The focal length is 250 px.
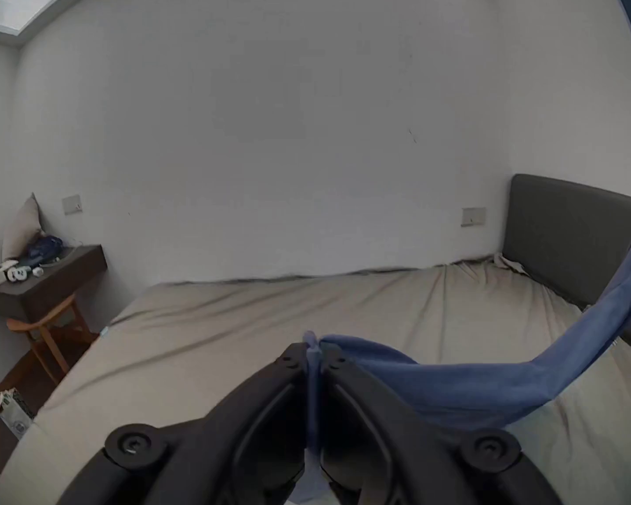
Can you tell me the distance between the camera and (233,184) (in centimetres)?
100.1

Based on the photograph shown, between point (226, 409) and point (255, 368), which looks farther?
point (255, 368)

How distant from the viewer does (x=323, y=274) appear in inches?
46.63

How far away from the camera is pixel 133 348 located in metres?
0.67

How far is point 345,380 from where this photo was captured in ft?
0.27

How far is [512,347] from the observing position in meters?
0.60

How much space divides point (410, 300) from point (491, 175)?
0.83 meters

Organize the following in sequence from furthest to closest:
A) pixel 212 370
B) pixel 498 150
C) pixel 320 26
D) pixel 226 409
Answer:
pixel 498 150
pixel 320 26
pixel 212 370
pixel 226 409

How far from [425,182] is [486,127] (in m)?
0.48

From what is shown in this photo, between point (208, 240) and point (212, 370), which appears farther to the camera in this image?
point (208, 240)

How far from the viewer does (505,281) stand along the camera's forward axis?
981mm

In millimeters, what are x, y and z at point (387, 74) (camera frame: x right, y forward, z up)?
(315, 873, 771)

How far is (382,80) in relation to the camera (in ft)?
2.90

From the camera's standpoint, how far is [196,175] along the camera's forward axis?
0.97 m

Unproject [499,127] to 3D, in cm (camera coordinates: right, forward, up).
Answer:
(97.7, 97.3, 64.6)

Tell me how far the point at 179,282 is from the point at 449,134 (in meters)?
1.51

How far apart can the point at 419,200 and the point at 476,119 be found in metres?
0.54

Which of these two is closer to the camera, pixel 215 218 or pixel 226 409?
pixel 226 409

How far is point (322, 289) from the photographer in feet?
3.50

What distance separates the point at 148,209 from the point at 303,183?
74.8 cm

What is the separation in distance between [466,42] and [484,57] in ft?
0.41

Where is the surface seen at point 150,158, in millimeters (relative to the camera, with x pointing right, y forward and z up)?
(-752, 918, 417)

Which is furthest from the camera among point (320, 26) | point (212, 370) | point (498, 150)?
point (498, 150)
